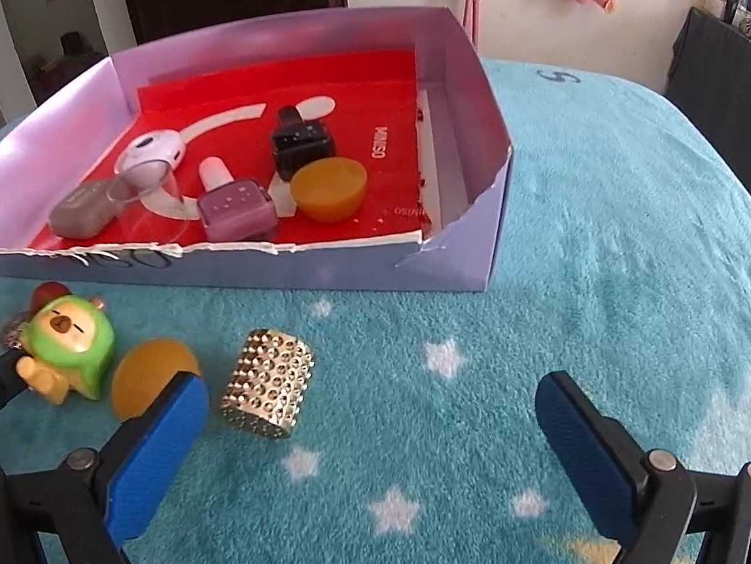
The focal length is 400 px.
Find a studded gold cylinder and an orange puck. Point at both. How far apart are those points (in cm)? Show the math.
Studded gold cylinder: pixel (261, 401), depth ≈ 11.0 cm
Orange puck: pixel (327, 191), depth ≈ 17.9 cm
Gap across the image ≈ 7.3 cm
Depth gap = 17.9 − 11.0 = 6.9 cm
Total distance = √(gap across the image² + depth gap²) = √(7.3² + 6.9²) = 10.0 cm
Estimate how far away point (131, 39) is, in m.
1.096
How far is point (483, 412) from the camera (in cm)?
12.3
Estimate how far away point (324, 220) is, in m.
0.183
